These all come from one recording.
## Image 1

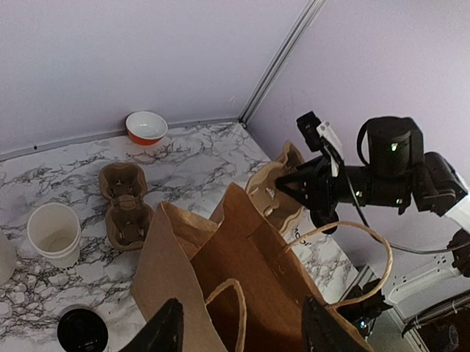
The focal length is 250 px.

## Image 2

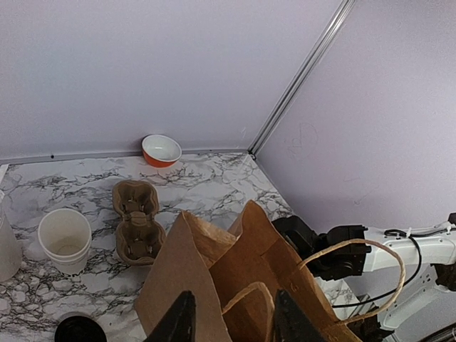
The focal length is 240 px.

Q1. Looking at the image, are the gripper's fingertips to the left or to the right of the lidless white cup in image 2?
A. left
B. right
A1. B

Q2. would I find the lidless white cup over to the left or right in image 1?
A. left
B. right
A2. A

